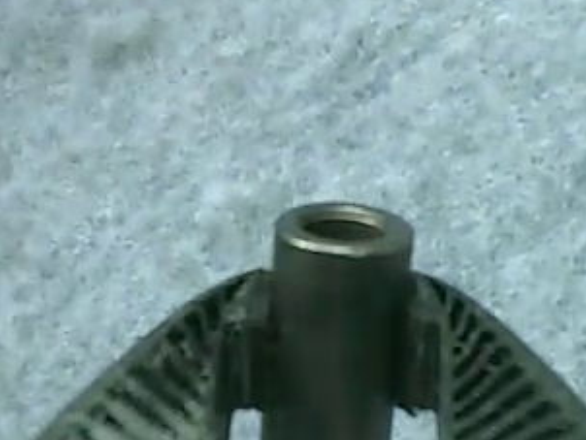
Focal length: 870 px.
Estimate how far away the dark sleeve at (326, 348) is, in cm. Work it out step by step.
Real span ≈ 2.1 cm
Edge pixels: (248, 346), (409, 351)
Span in the image = √((409 - 248)² + (351 - 346)²) = 161 px
Depth = focal length × real span / span in the image = 870 × 2.1 / 161 = 11.3 cm
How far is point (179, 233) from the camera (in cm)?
18.1
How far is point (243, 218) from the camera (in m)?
0.178
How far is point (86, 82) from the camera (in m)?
0.193
